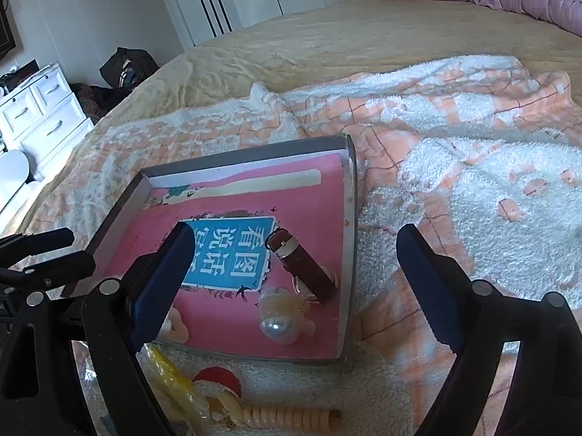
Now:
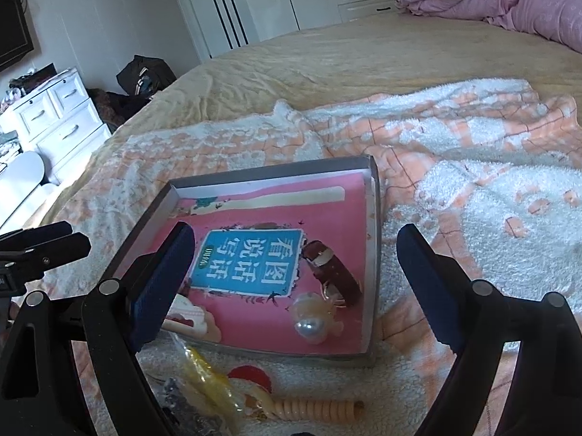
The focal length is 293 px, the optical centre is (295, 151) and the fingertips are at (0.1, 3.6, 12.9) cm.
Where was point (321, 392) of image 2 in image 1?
[294, 397]
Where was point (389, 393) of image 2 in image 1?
[369, 402]
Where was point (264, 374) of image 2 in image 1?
[233, 376]
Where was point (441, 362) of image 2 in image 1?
[429, 366]
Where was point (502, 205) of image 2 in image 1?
[495, 186]
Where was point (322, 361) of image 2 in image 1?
[291, 365]
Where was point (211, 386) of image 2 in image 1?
[174, 390]
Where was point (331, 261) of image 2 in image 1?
[295, 252]
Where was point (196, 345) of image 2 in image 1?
[162, 344]
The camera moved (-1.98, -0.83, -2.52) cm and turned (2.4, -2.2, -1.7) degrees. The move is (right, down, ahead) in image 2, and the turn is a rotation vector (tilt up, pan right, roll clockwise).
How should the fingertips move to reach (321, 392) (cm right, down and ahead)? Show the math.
Match in image 1: (294, 397)
Lens distortion: significant, but it mostly cancels in the depth
With the camera's turn undone = (294, 397) rotated by (-2.4, 2.2, 1.7) degrees = (298, 419)
Disparity in y = 419 - 392 = 27 px
Pixels from centre = 419 - 151 = 268 px
Depth = (focal length * move down - pixels from centre * move ahead) / disparity = (293 * (-0.83) - 268 * (-2.52)) / 27 = (-243.19 - (-675.36)) / 27 = 432.17 / 27 = 16.0 cm
Right of the camera ≈ 1.9 cm
Down from the camera ≈ 17.8 cm
From the fingertips = (right, down, depth) - fingertips = (1.9, 17.8, 16.0) - (0.1, 3.6, 12.9) = (1.8, 14.2, 3.1) cm
Between the fingers? no
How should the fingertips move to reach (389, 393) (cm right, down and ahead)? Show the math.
Match in image 1: (369, 402)
Lens distortion: too large to triangulate
Estimated depth ≈ 14.2 cm
Right of the camera ≈ 6.5 cm
Down from the camera ≈ 16.9 cm
From the fingertips = (right, down, depth) - fingertips = (6.5, 16.9, 14.2) - (0.1, 3.6, 12.9) = (6.4, 13.3, 1.3) cm
Between the fingers? no
